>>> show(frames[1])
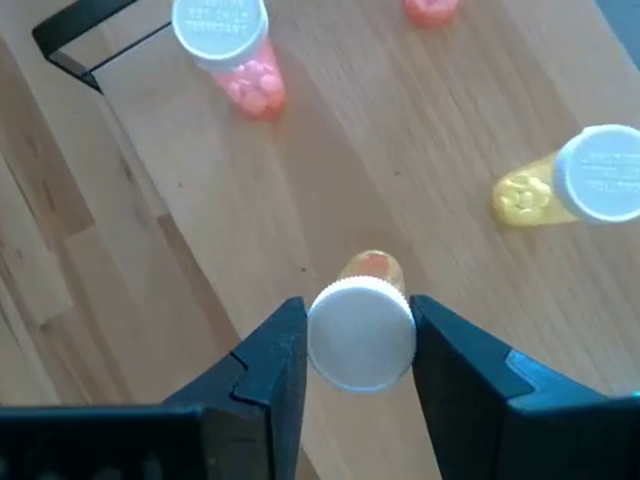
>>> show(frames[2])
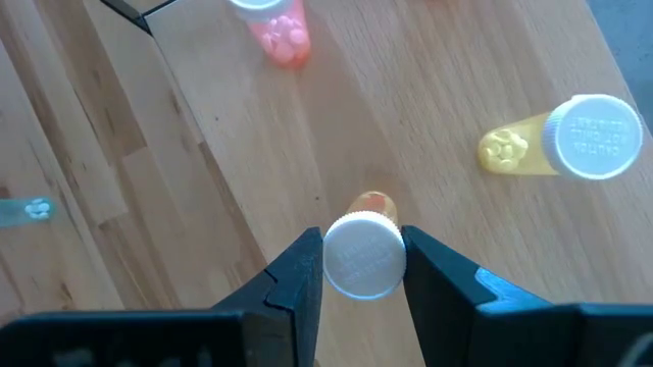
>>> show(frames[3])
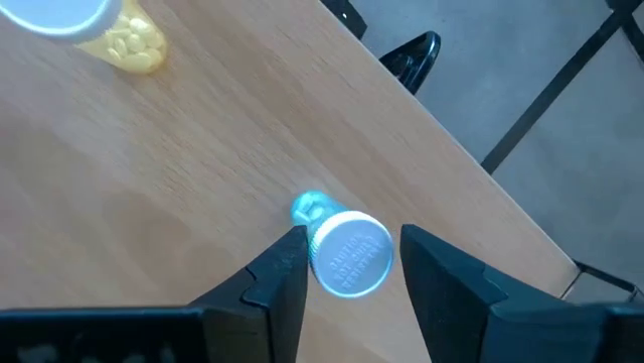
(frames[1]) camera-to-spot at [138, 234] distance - 333 millimeters
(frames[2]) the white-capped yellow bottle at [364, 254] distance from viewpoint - 99 millimeters
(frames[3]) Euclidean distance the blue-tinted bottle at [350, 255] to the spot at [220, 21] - 117 millimeters
